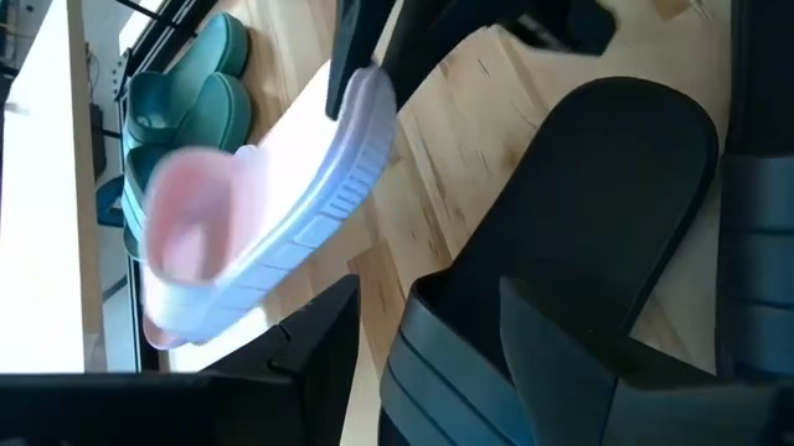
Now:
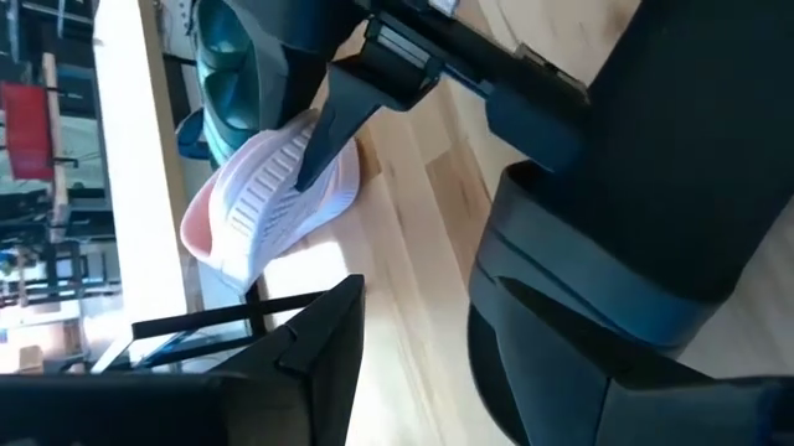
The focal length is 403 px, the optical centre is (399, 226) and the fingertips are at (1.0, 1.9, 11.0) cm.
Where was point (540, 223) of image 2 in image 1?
[442, 338]
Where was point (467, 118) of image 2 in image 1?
[387, 223]
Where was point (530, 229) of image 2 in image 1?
[433, 341]
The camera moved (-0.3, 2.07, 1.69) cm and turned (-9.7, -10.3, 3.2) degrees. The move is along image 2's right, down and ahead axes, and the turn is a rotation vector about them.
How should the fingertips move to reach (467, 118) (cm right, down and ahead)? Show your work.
In image 1: (387, 223)
Lens distortion: small
With the camera's turn undone = (387, 223) rotated by (9.7, 10.3, -3.2) degrees = (458, 152)
Parallax in y = 152 − 118 = 34 px
Pixels from centre = 152 − 226 = -74 px
Depth = (focal length × move down − pixels from centre × move ahead) / parallax = (403 × 2.07 − (-74) × 1.69) / 34 = (834.21 − (-125.06)) / 34 = 959.27 / 34 = 28.2 cm
Right of the camera = (x − centre x) × depth / focal length = (467 − 399) × 28.2 / 403 = 4.8 cm
Down from the camera = (y − centre y) × depth / focal length = (118 − 226) × 28.2 / 403 = -7.6 cm
From the fingertips = (right, down, depth) − fingertips = (4.8, -7.6, 28.2) − (1.0, 1.9, 11.0) = (3.8, -9.5, 17.2) cm
Between the fingers? no
